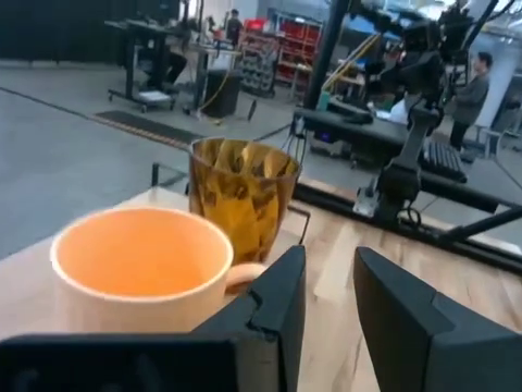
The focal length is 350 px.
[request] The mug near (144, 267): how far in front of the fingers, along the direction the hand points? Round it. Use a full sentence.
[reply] The approach depth from the fingertips to the mug near (144, 267) is about 0.09 m.
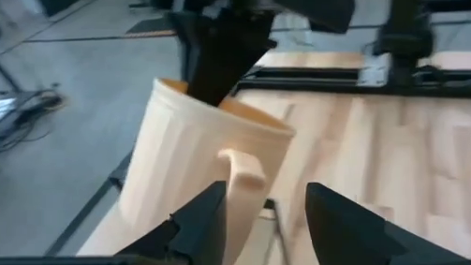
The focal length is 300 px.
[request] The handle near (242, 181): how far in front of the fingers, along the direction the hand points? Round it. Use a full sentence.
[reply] The approach depth from the fingertips to the handle near (242, 181) is about 0.03 m.
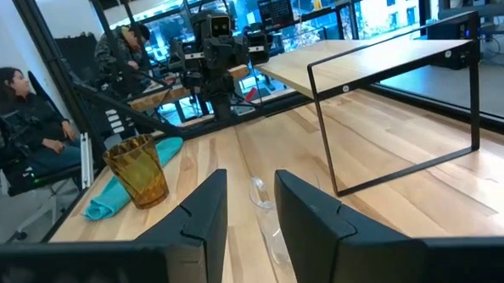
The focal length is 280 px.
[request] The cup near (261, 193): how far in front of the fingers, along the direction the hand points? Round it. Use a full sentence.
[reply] The approach depth from the fingertips to the cup near (261, 193) is about 0.27 m.
